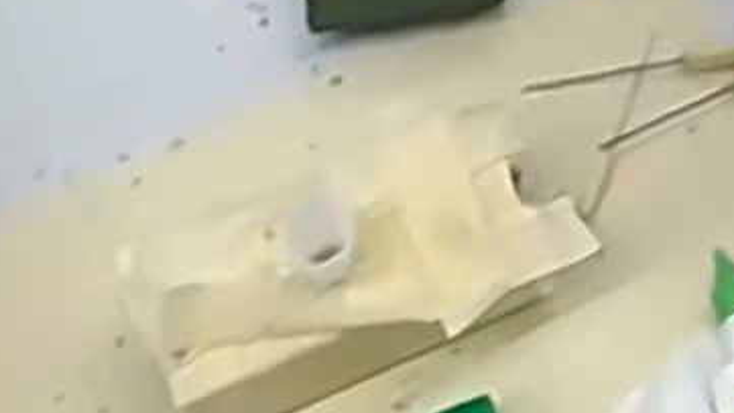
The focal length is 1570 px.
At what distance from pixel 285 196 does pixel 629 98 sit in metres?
0.08

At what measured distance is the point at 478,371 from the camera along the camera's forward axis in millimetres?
337

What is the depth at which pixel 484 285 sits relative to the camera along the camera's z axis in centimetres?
30.8

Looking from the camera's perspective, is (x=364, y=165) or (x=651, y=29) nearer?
(x=364, y=165)

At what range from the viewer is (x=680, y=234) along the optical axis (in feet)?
1.11

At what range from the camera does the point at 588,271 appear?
33.9 centimetres

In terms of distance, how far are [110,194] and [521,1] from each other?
4.13 inches

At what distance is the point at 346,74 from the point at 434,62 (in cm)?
2.1

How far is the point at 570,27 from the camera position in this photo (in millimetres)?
362

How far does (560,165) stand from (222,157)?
78 millimetres

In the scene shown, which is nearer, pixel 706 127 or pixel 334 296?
pixel 334 296

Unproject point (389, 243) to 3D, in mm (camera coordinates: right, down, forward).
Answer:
(5, 7, 314)

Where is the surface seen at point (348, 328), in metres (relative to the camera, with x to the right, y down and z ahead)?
(-0.003, 0.024, 0.312)

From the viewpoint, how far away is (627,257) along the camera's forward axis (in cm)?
34.0

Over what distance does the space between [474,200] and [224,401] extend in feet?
0.21

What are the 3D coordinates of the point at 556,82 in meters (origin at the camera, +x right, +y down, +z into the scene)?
(0.043, -0.028, 0.358)

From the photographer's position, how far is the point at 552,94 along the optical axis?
1.171 feet

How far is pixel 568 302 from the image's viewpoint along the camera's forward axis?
33.9 centimetres

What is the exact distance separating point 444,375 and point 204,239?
0.06 meters

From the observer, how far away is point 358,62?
0.37 meters
